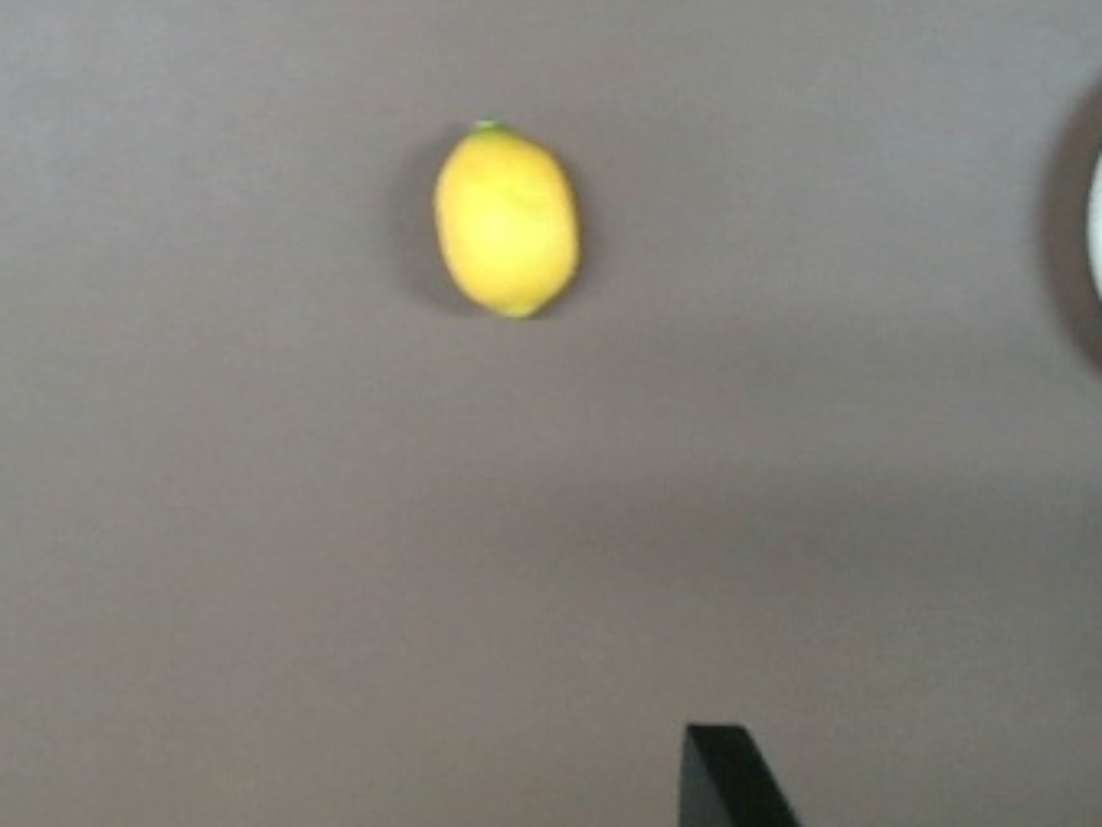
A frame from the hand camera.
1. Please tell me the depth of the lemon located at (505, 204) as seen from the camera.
0.572 m.
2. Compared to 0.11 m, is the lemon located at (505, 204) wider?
No.
